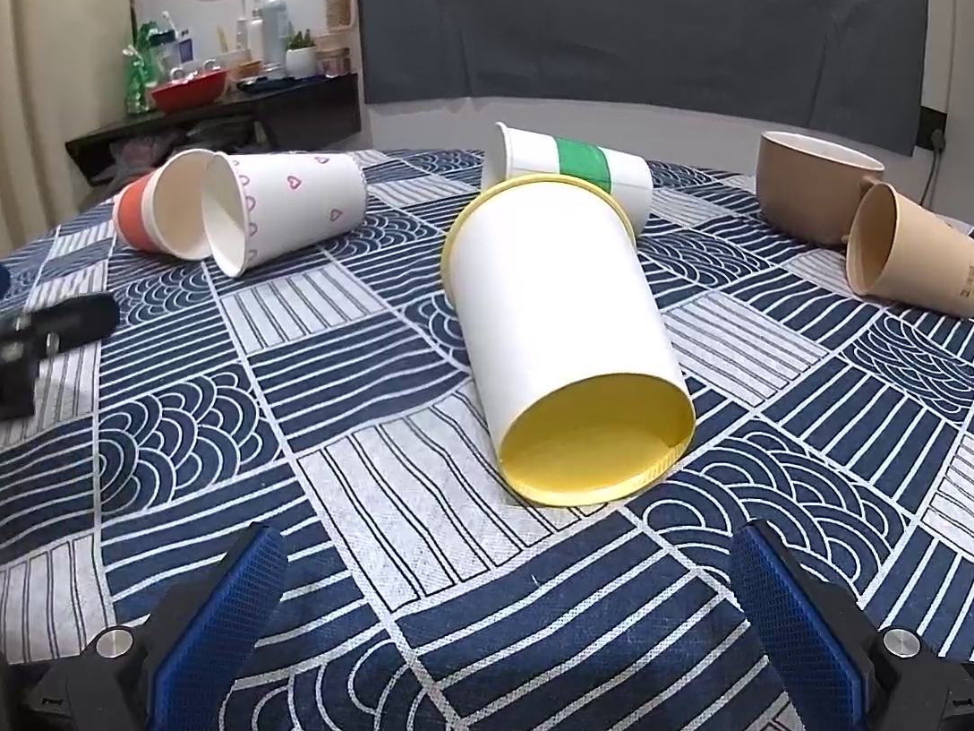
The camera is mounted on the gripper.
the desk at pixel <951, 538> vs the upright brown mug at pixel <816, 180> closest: desk
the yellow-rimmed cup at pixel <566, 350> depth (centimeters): 13.1
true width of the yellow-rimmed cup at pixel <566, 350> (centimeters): 5.4
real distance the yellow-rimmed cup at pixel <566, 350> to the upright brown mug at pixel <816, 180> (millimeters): 293
